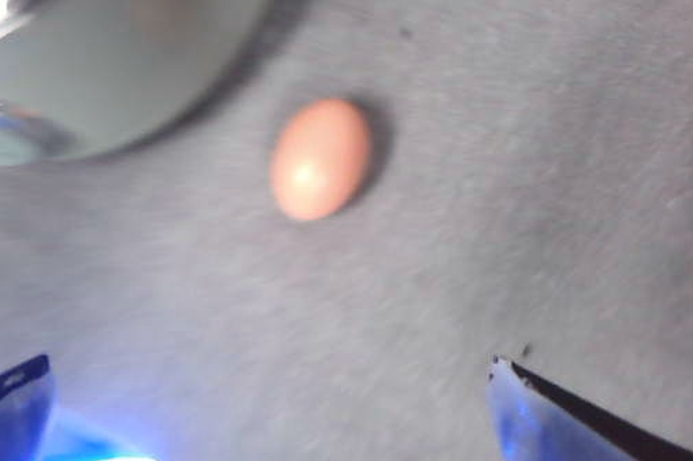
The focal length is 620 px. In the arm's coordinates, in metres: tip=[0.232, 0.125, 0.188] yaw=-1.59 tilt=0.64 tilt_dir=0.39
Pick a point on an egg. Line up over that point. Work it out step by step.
Egg: at (320, 157)
Going straight down, the gripper lands at: (373, 378)
Gap right in the picture ≈ -0.019 m
Gap up in the picture ≈ 0.101 m
Picture right, in the arm's axes = (cos(yaw), sin(yaw)) = (cos(-1.59), sin(-1.59)) = (-0.019, -1.000)
Picture up, in the arm's axes = (-sin(yaw), cos(yaw)) = (1.000, -0.019)
Move = gap right × picture right + gap up × picture up = -0.019 × (-0.019, -1.000) + 0.101 × (1.000, -0.019) = (0.101, 0.017) m
Goal = tip + move = (0.232, 0.125) + (0.101, 0.017) = (0.333, 0.142) m
Length of the move = √(0.101² + 0.017²) = 0.102 m
Lined up to begin with (within 0.02 m)? 0.102 ≥ 0.02, so no
